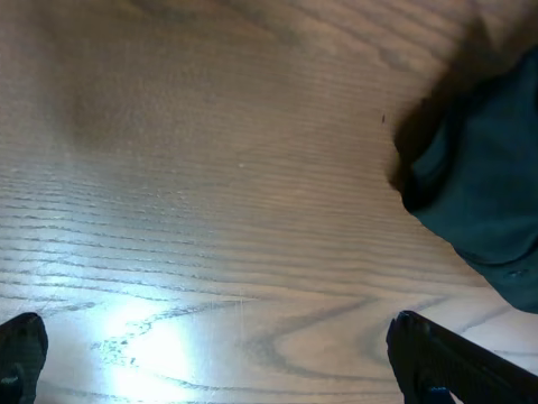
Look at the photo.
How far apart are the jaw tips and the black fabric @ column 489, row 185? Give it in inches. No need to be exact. About 10 inches
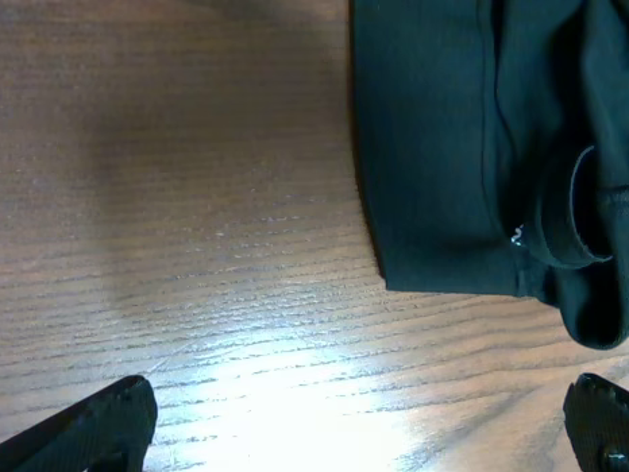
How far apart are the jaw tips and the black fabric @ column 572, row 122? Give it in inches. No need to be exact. About 7 inches
